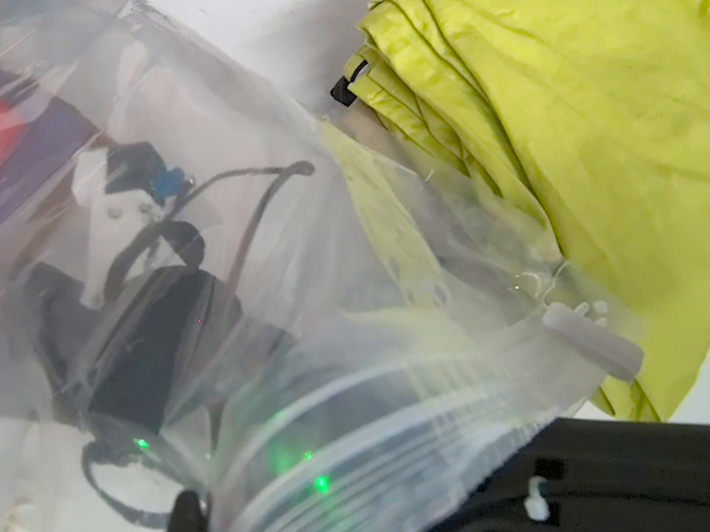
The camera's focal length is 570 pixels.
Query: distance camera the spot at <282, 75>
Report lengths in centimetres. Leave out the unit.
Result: 52.3
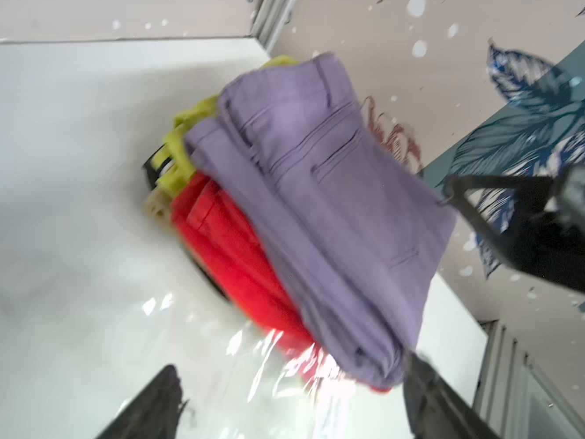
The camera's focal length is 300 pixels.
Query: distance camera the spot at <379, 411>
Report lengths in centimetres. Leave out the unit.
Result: 36.7
